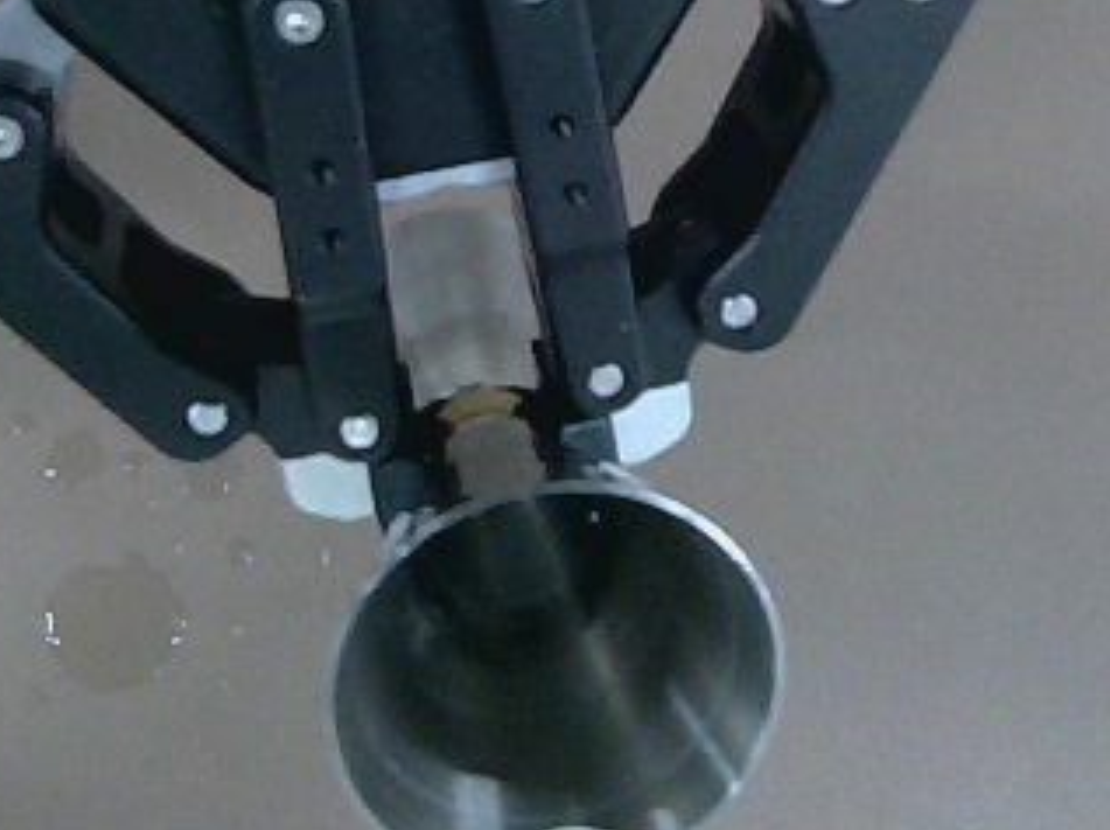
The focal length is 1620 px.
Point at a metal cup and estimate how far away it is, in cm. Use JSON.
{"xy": [558, 660], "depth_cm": 22.2}
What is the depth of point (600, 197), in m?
0.194
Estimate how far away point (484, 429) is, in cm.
21.4
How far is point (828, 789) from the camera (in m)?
0.377
